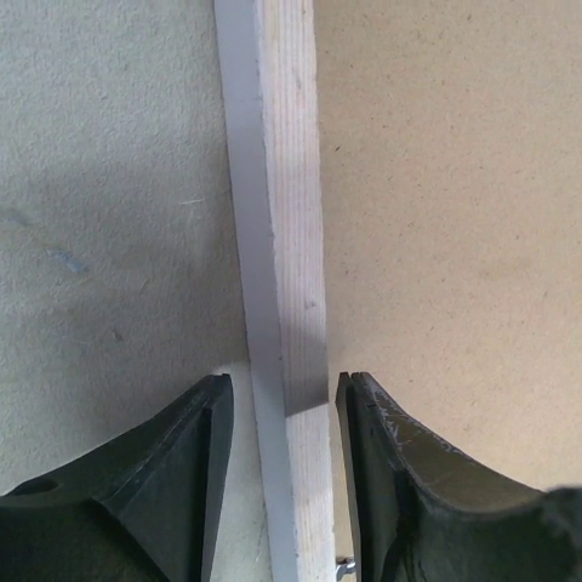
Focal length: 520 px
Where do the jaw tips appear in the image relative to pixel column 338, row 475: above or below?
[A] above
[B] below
[A]
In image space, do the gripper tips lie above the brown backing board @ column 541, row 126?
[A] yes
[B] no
[B]
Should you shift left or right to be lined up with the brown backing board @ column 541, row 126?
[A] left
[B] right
[B]
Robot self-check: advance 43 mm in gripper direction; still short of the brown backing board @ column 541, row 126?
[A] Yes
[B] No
[A]
